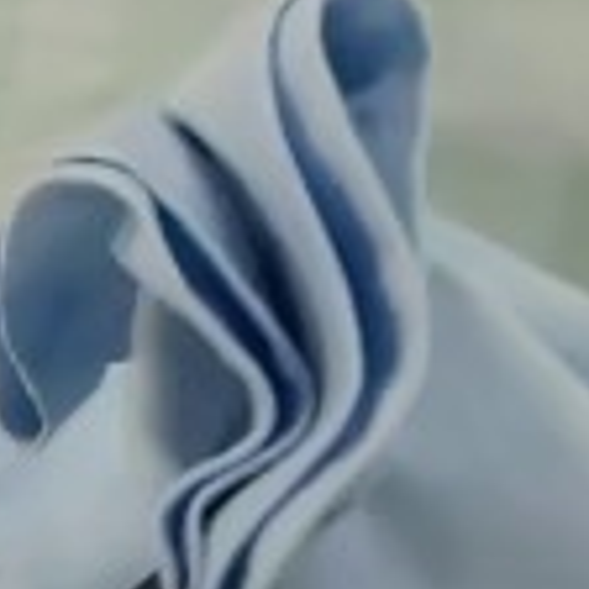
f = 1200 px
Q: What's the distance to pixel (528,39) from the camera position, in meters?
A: 0.33
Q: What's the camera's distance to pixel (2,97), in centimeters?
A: 41
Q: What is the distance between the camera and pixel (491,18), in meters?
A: 0.33
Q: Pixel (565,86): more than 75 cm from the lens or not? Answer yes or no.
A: No.
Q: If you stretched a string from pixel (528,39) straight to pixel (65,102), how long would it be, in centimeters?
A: 15
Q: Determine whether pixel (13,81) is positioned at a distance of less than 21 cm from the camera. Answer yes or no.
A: No.
